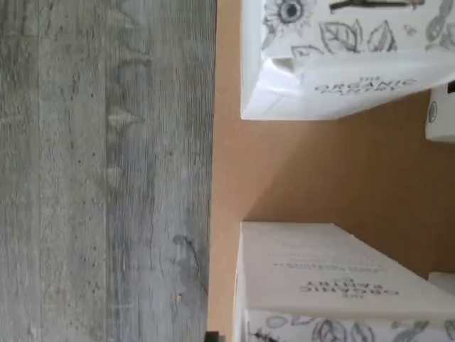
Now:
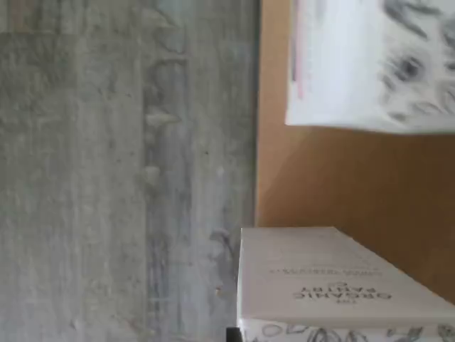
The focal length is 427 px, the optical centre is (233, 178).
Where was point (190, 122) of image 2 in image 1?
[153, 123]
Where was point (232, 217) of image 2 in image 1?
[196, 220]
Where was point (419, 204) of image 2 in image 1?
[379, 200]
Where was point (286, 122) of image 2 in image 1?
[242, 116]
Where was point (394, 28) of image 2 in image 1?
out of view
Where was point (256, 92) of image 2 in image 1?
hidden
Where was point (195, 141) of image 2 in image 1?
[158, 142]
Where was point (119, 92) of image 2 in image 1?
[82, 92]
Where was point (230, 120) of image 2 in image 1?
[194, 121]
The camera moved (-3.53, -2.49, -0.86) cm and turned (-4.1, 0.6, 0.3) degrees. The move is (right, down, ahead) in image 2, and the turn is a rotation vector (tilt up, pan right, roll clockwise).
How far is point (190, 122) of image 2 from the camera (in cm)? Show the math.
In image 1: (153, 123)
Lens distortion: small
Corrected for the turn = (153, 123) rotated by (4.1, -0.6, -0.3) degrees = (147, 92)
Shift in x = 147 - 190 = -43 px
Pixels from centre = 147 - 233 = -86 px
Depth = (focal length · move right - pixels from centre · move ahead) / shift = (427 · (-3.53) - (-86) · (-0.86)) / (-43) = (-1507.31 - 73.96) / (-43) = -1581.27 / (-43) = 36.8 cm
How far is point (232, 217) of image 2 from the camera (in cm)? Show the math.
In image 1: (196, 220)
Lens distortion: small
Corrected for the turn = (196, 220) rotated by (4.1, -0.6, -0.3) degrees = (192, 190)
Shift in x = 192 - 232 = -40 px
Pixels from centre = 192 - 233 = -41 px
Depth = (focal length · move right - pixels from centre · move ahead) / shift = (427 · (-3.53) - (-41) · (-0.86)) / (-40) = (-1507.31 - 35.26) / (-40) = -1542.57 / (-40) = 38.6 cm
